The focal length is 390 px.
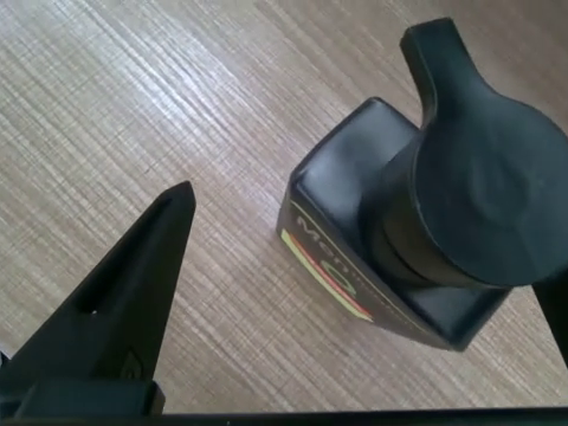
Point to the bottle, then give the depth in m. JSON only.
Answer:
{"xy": [339, 256], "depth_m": 0.105}

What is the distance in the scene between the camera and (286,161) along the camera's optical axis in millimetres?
198

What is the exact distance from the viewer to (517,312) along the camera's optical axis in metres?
0.192

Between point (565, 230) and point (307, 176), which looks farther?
point (307, 176)

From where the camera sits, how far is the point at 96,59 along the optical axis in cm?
20.2

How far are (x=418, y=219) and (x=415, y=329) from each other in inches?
2.07

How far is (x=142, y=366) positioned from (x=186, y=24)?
0.588 ft

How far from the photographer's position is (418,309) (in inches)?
3.62

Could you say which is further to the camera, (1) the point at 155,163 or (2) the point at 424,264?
(1) the point at 155,163

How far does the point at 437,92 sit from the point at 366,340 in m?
0.152

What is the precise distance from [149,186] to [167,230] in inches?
4.05

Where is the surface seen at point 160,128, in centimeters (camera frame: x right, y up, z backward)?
(-6.2, 4.3, -19.9)

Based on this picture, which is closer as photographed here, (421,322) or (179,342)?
(421,322)

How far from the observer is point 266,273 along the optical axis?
7.54 inches

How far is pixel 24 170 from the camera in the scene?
19.4 cm

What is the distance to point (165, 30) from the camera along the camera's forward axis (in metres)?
0.205

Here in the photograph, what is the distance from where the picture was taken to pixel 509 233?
0.196 ft

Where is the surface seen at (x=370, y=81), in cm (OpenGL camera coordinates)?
(4.7, 7.1, -20.3)
